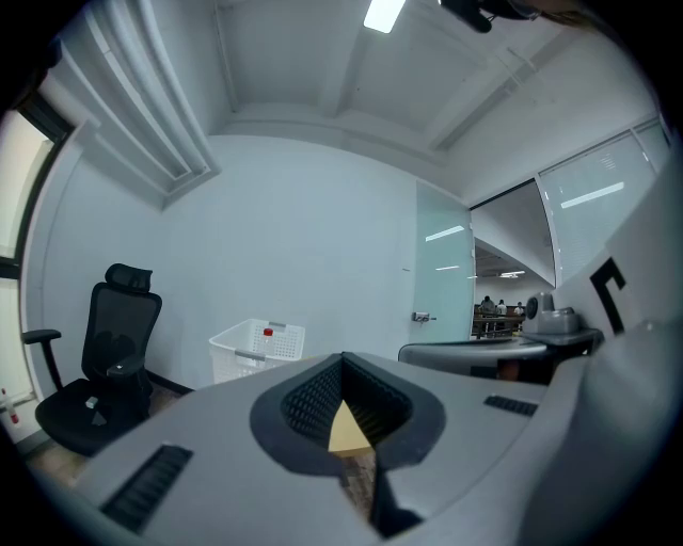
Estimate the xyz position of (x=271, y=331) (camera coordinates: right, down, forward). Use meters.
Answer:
(-0.240, 0.195, 0.511)

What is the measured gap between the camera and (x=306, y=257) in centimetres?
120.5

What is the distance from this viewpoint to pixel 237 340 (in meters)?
0.508

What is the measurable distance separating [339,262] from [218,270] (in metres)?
0.936

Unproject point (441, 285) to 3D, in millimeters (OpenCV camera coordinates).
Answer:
(986, 107, 1444)

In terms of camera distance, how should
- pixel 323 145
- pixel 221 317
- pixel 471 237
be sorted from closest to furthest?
1. pixel 221 317
2. pixel 323 145
3. pixel 471 237

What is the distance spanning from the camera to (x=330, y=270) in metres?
1.242

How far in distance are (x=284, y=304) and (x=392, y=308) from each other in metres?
0.889

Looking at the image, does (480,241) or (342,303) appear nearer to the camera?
(342,303)

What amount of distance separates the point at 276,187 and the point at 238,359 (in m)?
1.298

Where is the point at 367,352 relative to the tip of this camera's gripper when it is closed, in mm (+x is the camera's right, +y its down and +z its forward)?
(210, 600, 1150)

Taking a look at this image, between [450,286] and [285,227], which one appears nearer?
[285,227]

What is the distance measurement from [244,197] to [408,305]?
5.507 ft

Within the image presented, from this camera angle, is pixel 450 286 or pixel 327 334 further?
pixel 450 286

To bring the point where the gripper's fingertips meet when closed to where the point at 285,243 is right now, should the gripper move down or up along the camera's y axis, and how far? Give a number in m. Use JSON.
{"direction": "up", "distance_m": 0.288}

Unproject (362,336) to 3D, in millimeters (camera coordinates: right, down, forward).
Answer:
(170, 507, 1260)

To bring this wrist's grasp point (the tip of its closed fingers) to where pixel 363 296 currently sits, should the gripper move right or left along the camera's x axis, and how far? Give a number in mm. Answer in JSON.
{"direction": "right", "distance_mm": 169}

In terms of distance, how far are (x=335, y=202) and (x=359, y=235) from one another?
0.349 m

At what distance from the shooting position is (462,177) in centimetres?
184.7

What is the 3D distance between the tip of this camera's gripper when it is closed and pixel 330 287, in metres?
1.126

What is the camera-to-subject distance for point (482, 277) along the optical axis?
3284mm

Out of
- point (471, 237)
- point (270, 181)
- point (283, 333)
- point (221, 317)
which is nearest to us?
point (283, 333)

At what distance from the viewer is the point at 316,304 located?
1.193 meters

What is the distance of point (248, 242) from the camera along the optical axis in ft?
3.616

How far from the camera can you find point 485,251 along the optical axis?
2616 mm

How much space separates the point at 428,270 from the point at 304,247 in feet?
3.777

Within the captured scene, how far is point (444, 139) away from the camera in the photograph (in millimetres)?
1760
